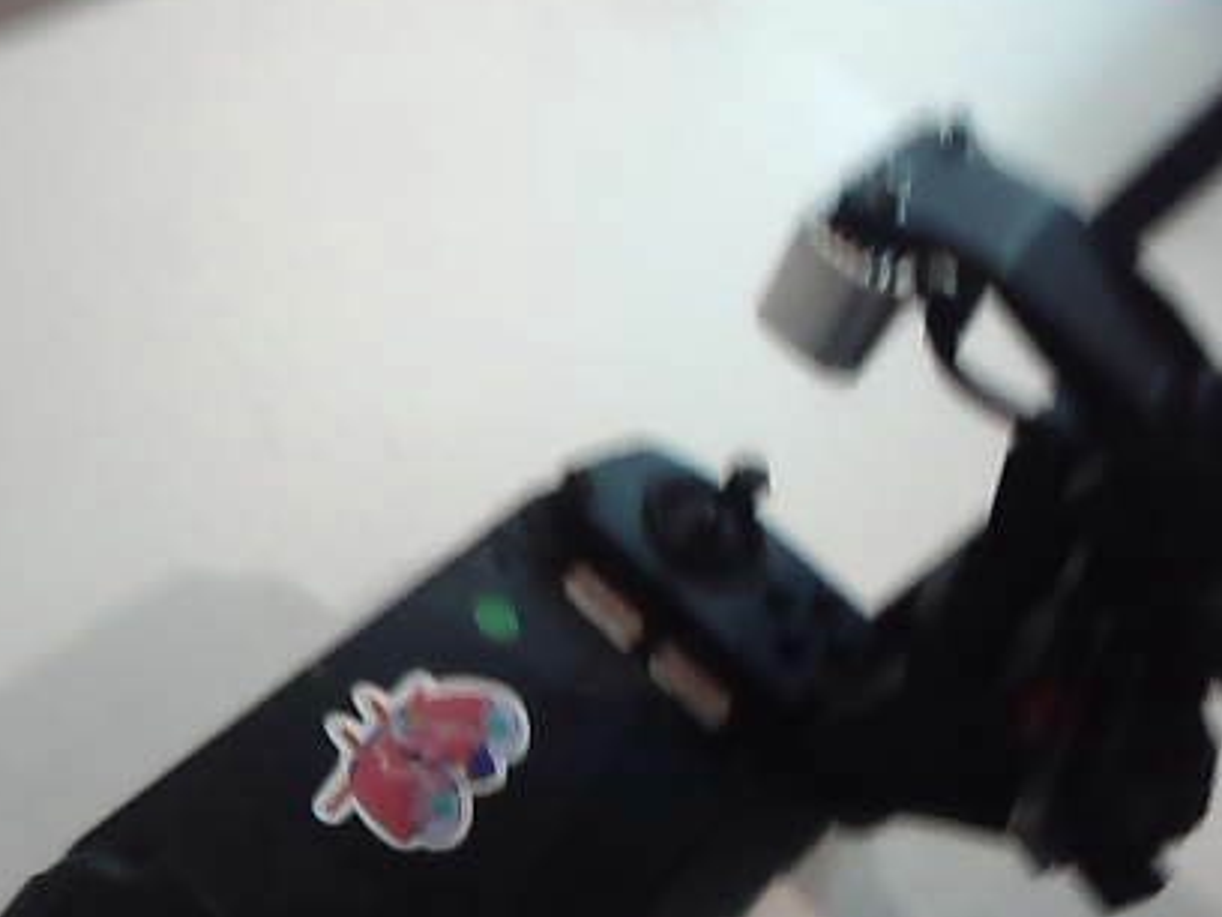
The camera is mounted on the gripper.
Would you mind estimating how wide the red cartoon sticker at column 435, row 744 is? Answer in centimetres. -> My estimate is 3.3 centimetres.
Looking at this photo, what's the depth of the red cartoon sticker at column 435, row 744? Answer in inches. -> Estimated at 10.1 inches.
